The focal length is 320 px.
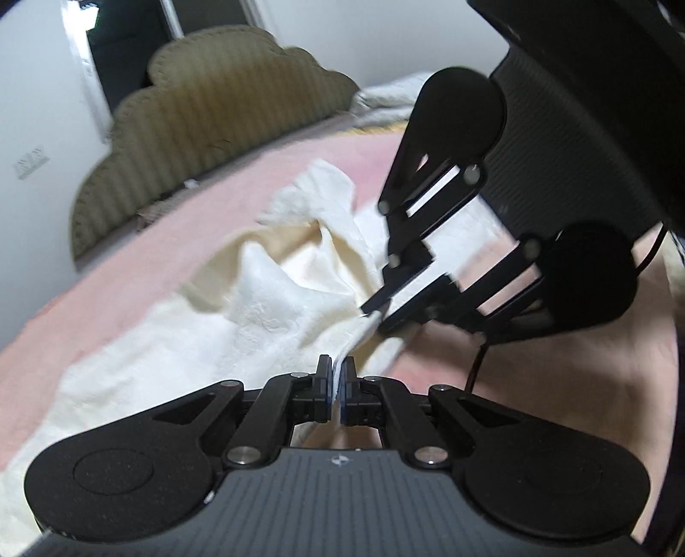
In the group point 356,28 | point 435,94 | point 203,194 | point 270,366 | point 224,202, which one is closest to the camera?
point 435,94

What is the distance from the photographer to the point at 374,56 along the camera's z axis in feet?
5.850

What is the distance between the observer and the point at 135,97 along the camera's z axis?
3.481 ft

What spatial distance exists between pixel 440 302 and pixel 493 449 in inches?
4.32

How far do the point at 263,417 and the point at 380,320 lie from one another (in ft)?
0.406

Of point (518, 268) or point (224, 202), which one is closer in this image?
point (518, 268)

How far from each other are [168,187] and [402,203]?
148.8 centimetres

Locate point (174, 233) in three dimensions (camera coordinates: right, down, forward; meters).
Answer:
(-0.320, -0.104, 0.554)

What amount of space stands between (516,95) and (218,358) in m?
0.227

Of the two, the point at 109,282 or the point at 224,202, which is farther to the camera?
the point at 224,202

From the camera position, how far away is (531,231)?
0.387 ft

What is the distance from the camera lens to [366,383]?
118 millimetres

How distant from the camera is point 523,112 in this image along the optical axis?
0.322 ft

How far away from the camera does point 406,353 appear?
0.193 m

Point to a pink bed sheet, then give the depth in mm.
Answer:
(128, 274), 461 mm

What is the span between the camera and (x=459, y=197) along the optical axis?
0.444 ft

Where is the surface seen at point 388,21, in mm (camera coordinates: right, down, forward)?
(321, -1737, 1527)

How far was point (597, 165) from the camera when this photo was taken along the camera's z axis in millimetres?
82
